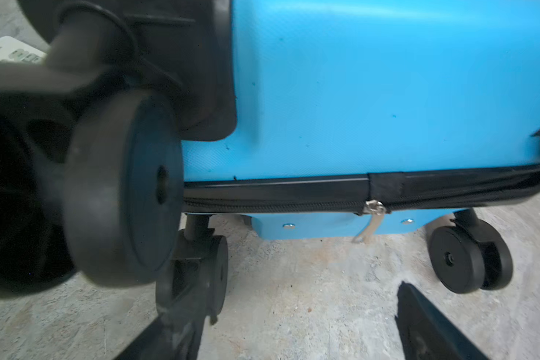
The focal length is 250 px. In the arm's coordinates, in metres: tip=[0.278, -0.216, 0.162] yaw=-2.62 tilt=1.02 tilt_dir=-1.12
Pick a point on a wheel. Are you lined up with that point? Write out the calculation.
Wheel: at (454, 250)
Going straight down, the gripper lands at: (276, 306)
Gap right in the image ≈ 0.157 m
Gap up in the image ≈ 0.039 m
Image right, in the arm's axes = (cos(yaw), sin(yaw)) = (cos(-2.62), sin(-2.62)) = (-0.867, -0.498)
Image up, in the arm's axes = (-sin(yaw), cos(yaw)) = (0.498, -0.867)
Move = gap right × image right + gap up × image up = 0.157 × (-0.867, -0.498) + 0.039 × (0.498, -0.867) = (-0.117, -0.112) m
Target = tip + move = (0.278, -0.216) + (-0.117, -0.112) = (0.161, -0.328) m
Length of the move = √((-0.117)² + (-0.112)²) = 0.162 m
Lined up (within 0.02 m)? 0.162 ≥ 0.02, so no
